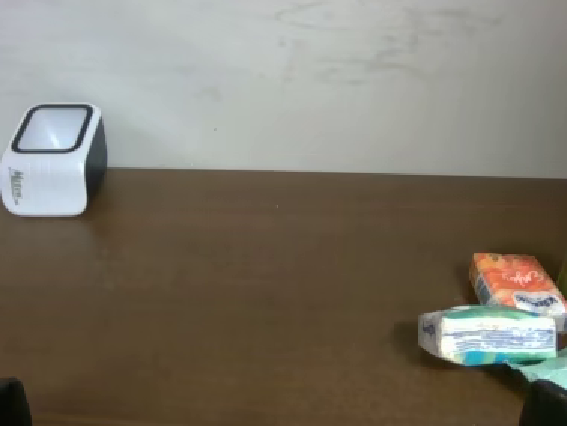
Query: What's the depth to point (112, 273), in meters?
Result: 0.423m
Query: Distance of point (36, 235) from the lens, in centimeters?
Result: 47.8cm
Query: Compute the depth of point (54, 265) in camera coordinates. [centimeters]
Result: 43.1cm
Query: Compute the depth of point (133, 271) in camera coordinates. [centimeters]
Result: 42.6cm
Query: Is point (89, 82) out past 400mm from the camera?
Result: yes
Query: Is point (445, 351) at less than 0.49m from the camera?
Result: yes
